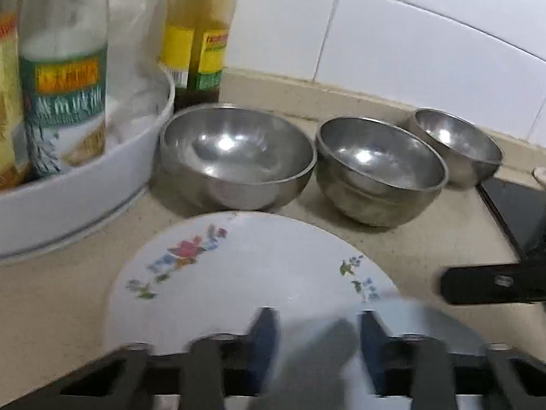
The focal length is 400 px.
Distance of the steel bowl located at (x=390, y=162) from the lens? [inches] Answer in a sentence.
The steel bowl located at (x=390, y=162) appears at a camera distance of 13.9 inches.
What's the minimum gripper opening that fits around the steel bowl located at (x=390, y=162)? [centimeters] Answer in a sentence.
From the image, the width of the steel bowl located at (x=390, y=162) is estimated at 9.4 centimeters.
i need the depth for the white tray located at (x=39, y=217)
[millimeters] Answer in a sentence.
The white tray located at (x=39, y=217) sits 193 millimeters from the camera.
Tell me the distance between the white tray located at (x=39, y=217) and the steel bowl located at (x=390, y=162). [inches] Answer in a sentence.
The straight-line distance between the white tray located at (x=39, y=217) and the steel bowl located at (x=390, y=162) is 11.3 inches.
